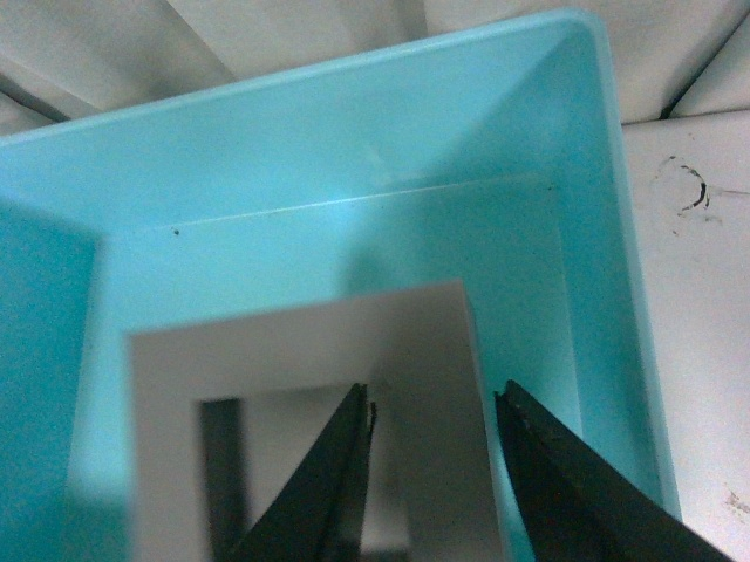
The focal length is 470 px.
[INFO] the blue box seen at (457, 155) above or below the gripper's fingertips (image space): above
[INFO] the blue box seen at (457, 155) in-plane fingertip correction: 0.032 m right, 0.011 m up
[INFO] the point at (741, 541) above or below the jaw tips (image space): below
